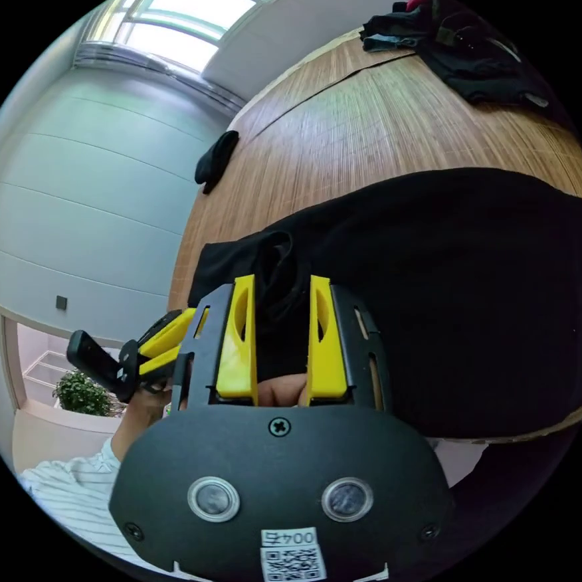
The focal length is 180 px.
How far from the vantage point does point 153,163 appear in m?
1.27

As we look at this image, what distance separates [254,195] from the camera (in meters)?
0.54

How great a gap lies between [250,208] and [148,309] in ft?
4.54

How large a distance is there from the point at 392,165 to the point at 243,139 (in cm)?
97.4

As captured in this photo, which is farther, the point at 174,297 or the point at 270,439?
the point at 174,297

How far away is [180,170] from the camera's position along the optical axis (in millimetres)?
1473

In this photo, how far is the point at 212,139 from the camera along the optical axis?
1.68 m

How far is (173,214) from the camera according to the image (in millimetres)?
1460

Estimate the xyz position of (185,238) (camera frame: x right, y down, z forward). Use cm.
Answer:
(-68.3, -34.1, 105.0)

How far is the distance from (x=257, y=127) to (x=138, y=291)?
4.928 ft

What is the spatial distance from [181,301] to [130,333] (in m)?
0.92

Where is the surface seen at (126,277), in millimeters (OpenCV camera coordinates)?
(-1374, -104, 1167)

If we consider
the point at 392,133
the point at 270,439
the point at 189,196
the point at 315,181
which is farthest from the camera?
the point at 189,196

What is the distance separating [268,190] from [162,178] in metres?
1.70

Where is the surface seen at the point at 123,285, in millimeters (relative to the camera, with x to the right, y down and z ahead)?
(-1391, -36, 1145)

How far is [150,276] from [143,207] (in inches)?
25.86

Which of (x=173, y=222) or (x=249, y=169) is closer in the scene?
(x=249, y=169)

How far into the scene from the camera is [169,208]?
1.43m

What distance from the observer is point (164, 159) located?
1.34 m

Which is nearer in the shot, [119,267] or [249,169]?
[249,169]

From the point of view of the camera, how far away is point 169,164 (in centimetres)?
138.2

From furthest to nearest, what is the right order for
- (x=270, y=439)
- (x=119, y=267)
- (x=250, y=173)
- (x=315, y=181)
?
(x=119, y=267) → (x=250, y=173) → (x=315, y=181) → (x=270, y=439)

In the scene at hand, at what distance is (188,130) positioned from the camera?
145.5 cm
